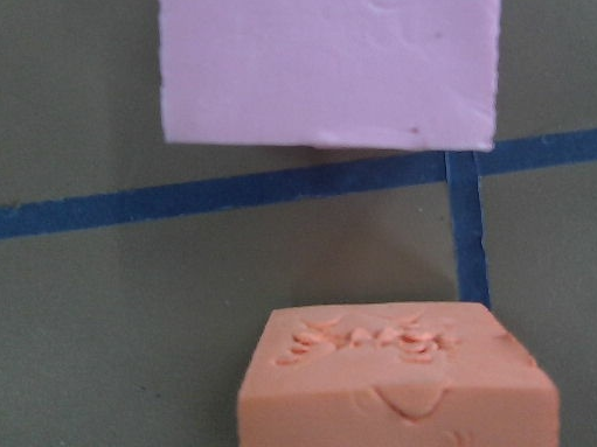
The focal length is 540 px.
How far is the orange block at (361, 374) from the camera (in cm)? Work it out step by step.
True span ≈ 6.3 cm
Edge pixels: (245, 374), (546, 374)
Apparent span = 546 − 245 = 301 px
Distance from the camera = focal length × true span ÷ apparent span = 540 × 6.3 ÷ 301 = 11.3 cm
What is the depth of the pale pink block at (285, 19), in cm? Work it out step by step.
True span ≈ 6.2 cm
Edge pixels: (159, 19), (499, 19)
Apparent span = 499 − 159 = 340 px
Distance from the camera = focal length × true span ÷ apparent span = 540 × 6.2 ÷ 340 = 9.8 cm
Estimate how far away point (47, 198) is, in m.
0.16
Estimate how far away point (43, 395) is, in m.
0.17
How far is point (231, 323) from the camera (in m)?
0.17
